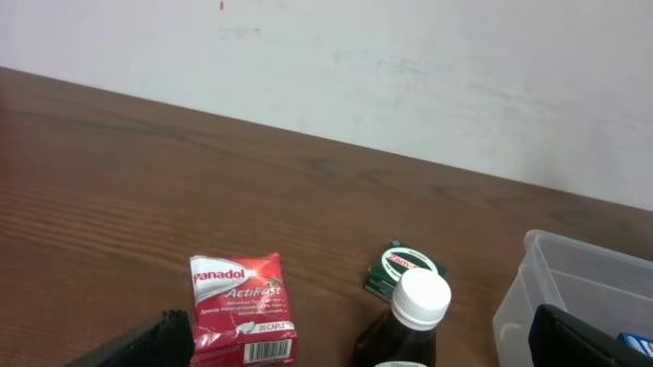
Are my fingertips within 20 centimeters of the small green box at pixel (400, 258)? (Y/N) N
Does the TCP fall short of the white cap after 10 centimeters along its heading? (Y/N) N
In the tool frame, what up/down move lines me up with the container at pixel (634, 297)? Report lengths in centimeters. For the arm to point straight at the container at pixel (634, 297), its up/down shift in gripper coordinates is 15.3 centimeters down.
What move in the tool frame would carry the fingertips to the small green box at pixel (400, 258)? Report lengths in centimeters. The gripper should go 4.6 centimeters right, 13.3 centimeters down and 21.7 centimeters forward.
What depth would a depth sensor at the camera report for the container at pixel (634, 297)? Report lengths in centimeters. About 32.7 centimeters from the camera.
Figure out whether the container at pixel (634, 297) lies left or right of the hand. Pretty sure it's right.
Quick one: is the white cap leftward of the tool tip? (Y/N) N
